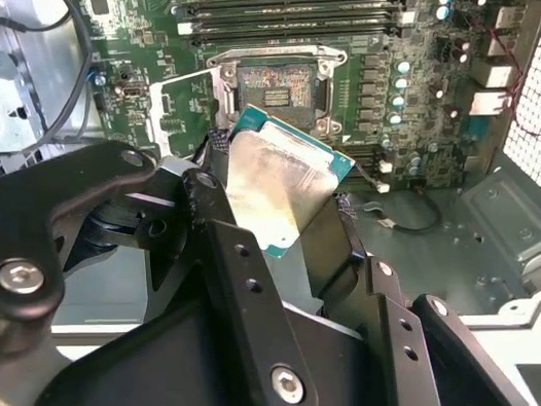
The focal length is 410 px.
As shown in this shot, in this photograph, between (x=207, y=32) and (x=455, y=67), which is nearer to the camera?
(x=207, y=32)

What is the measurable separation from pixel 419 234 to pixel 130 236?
270 millimetres

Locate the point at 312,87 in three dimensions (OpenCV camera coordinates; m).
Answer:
(0.031, -0.087, 0.311)

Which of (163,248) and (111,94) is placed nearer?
(163,248)

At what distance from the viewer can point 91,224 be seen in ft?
0.316

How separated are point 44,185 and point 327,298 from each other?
0.086 m

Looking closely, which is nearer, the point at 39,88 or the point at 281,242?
the point at 281,242

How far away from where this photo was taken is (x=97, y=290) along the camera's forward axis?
0.272 metres

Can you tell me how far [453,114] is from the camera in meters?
0.318

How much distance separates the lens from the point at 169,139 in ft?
1.096

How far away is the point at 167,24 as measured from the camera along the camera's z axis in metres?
0.285

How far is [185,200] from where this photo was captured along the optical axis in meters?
0.104

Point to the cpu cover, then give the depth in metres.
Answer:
[156,117], 0.317 metres

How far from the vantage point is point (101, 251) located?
96 millimetres

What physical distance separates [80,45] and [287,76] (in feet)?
0.499

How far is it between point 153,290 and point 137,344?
1.65 inches

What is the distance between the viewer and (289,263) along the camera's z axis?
299 millimetres

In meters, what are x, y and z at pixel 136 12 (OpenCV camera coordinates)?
(-0.094, -0.133, 0.279)
